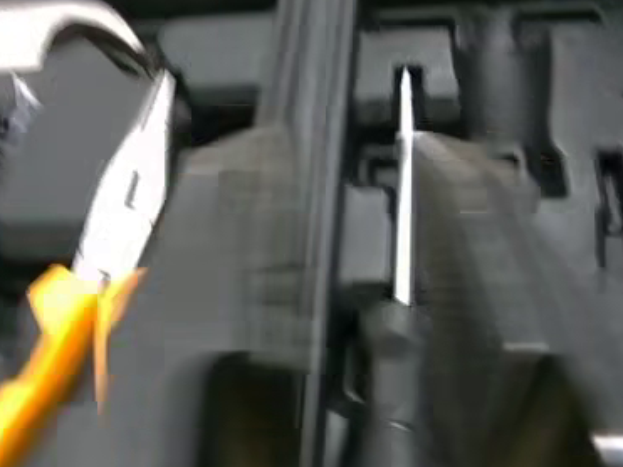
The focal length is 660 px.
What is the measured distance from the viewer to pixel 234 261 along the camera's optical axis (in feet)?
0.212

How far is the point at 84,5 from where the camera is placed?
0.218m

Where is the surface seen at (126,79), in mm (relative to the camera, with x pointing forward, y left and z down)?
(200, 56, -47)

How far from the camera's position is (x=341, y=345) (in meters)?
0.152

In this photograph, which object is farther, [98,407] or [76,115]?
[76,115]

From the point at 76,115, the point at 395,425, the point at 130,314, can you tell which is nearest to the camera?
the point at 130,314

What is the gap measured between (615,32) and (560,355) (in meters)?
0.164

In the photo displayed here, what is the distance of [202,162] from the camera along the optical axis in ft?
0.252

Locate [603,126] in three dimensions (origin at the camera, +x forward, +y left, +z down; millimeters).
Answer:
(172, -77, -28)

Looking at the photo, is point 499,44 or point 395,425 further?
point 499,44

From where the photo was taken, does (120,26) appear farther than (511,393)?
Yes

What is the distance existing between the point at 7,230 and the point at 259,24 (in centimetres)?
9.5

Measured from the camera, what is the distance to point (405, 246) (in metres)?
0.161

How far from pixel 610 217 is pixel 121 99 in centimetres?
13.9

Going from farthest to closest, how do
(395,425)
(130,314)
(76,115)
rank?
(76,115) > (395,425) > (130,314)

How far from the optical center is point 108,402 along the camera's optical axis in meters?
0.063

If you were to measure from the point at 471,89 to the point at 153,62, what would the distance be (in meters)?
0.097

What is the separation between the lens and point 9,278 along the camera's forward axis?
185mm

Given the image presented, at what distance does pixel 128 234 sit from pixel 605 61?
0.141m

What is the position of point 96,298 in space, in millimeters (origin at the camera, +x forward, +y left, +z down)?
(161, 51, 15)

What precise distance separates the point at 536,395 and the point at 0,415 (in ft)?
0.418

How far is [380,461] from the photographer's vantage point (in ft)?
0.421

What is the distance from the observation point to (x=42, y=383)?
0.153 metres
